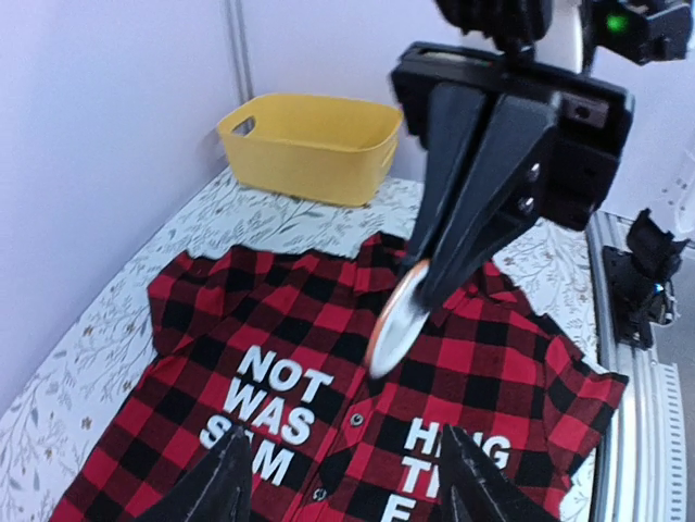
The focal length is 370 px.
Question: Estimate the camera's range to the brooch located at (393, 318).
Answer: Around 10.9 cm

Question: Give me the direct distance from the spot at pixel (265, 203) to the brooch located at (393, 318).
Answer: Around 55.2 cm

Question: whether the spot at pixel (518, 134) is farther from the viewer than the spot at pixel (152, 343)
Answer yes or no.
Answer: No

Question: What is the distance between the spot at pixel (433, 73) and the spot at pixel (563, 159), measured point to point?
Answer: Around 5.9 cm

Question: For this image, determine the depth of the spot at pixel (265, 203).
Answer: Around 62.8 cm

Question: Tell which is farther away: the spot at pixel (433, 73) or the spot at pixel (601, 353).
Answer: The spot at pixel (601, 353)

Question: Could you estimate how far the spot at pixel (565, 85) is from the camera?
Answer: Around 10.7 cm

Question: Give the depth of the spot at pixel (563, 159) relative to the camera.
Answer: Around 12.2 cm

